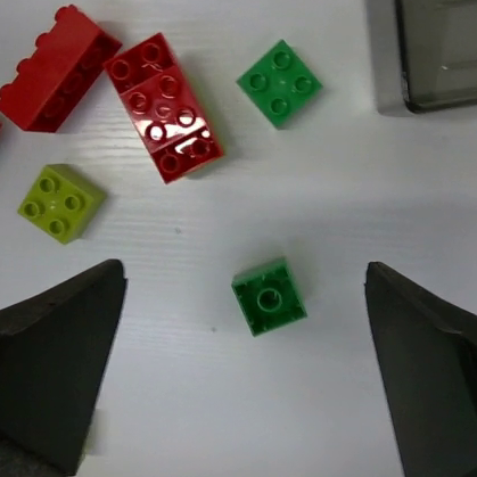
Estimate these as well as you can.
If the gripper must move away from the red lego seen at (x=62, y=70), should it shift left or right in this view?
right
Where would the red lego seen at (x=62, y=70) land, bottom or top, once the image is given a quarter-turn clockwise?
top
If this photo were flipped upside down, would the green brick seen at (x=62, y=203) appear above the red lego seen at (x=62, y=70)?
yes
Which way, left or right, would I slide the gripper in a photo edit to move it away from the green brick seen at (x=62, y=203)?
right
